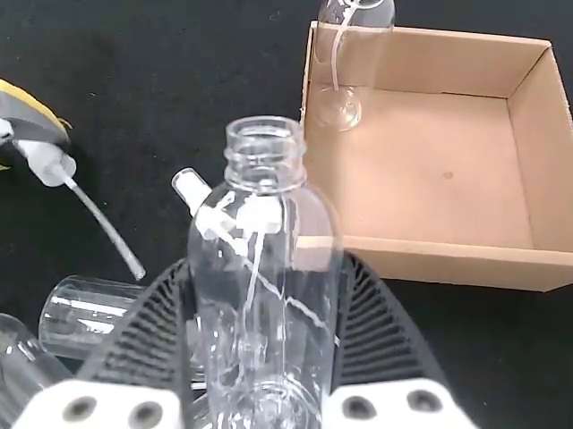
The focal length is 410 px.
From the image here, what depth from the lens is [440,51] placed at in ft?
0.89

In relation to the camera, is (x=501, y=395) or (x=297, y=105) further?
(x=297, y=105)

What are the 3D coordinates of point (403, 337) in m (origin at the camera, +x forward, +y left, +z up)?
(0.094, -0.028, -0.030)

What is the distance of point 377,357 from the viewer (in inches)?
3.51

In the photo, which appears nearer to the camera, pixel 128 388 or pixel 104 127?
pixel 128 388

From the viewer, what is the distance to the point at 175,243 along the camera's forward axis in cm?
24.8

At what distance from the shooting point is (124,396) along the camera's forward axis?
7.8cm

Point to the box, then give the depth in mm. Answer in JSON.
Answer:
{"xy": [431, 251], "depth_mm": 192}

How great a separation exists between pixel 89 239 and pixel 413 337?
0.705ft

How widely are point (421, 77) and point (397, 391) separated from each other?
25.7 centimetres

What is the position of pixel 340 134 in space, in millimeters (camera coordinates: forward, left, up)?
(284, -42, 53)

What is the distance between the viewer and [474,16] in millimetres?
331

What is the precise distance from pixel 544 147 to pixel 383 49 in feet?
0.38

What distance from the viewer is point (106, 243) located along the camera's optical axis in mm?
249

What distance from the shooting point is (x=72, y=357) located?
21.2 cm

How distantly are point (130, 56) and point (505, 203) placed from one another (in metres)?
0.28

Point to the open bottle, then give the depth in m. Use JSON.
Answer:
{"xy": [264, 268], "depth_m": 0.110}

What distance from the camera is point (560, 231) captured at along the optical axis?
0.743ft

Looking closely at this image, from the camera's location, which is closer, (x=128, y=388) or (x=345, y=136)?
(x=128, y=388)
